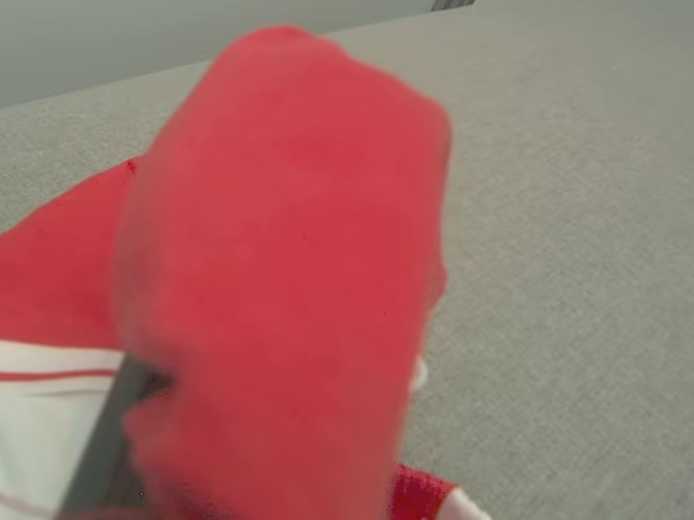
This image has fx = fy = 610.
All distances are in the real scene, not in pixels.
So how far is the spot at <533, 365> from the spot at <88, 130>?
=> 9.8 in.
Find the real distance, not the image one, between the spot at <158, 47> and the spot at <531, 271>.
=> 22.7 in.
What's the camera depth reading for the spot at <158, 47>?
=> 27.8 in.
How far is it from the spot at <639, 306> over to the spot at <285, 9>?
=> 26.4 in.
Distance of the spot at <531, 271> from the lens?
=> 12.0 in.
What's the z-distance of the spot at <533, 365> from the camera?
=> 10.4 in.
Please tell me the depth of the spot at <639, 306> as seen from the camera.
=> 12.3 in.
